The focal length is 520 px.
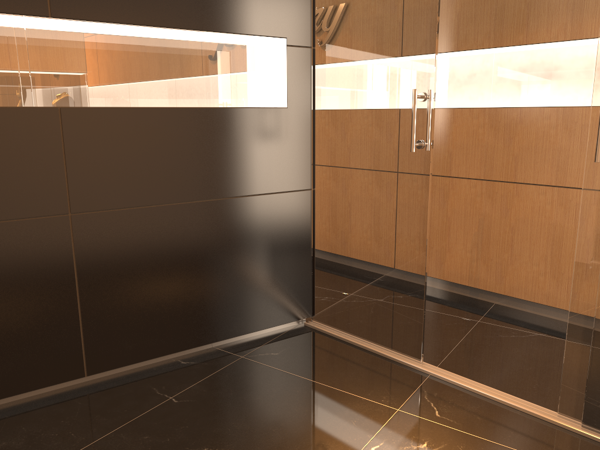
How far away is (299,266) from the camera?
3425 mm

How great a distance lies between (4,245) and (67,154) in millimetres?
512

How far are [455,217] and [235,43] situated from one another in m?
2.13

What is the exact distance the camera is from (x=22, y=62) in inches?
92.8

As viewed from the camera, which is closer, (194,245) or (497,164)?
(194,245)

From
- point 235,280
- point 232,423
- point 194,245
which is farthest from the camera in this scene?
point 235,280

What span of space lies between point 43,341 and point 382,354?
185 centimetres

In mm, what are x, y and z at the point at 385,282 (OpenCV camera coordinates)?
(500, 335, 3046)

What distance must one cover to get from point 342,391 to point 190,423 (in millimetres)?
783

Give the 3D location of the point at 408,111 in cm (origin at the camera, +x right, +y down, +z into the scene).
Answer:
(58, -60, 276)

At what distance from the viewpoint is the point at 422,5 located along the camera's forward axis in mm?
2609

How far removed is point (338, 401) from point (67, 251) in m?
1.55

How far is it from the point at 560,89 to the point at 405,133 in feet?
4.23

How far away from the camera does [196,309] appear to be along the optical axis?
120 inches

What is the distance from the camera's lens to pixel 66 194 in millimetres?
2551

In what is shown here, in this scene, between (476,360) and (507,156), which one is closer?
(476,360)

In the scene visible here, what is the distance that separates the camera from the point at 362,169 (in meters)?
3.04

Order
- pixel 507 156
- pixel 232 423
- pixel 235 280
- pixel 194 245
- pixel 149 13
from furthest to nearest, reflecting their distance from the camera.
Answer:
pixel 507 156
pixel 235 280
pixel 194 245
pixel 149 13
pixel 232 423

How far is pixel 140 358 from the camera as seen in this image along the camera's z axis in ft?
9.55

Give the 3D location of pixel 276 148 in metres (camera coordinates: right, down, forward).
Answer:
(-0.14, -0.47, 3.17)

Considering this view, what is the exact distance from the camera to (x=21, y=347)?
101 inches

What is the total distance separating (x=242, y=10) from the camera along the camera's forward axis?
9.51 feet

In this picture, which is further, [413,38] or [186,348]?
[186,348]
